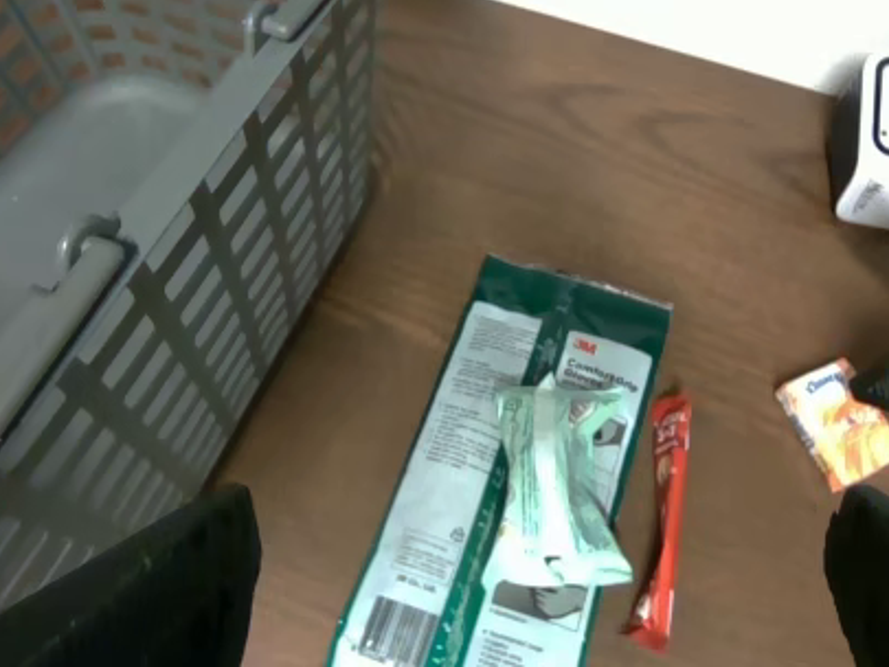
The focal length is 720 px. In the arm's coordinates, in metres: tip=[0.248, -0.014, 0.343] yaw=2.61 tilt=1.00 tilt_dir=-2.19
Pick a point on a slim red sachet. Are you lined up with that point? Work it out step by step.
Slim red sachet: pixel (648, 626)
Going straight down, the gripper lands at: (437, 654)
Error right in the picture ≈ 0.116 m
Error up in the picture ≈ 0.015 m
Picture right, in the arm's axes = (cos(yaw), sin(yaw)) = (cos(2.61), sin(2.61)) = (-0.862, 0.507)
Picture up, in the arm's axes = (-sin(yaw), cos(yaw)) = (-0.507, -0.862)
Move = error right × picture right + error up × picture up = 0.116 × (-0.862, 0.507) + 0.015 × (-0.507, -0.862) = (-0.108, 0.046) m
Goal = tip + move = (0.248, -0.014) + (-0.108, 0.046) = (0.140, 0.032) m
Length of the move = √((-0.108)² + 0.046²) = 0.117 m
Lined up (within 0.02 m)? 0.117 ≥ 0.02, so no
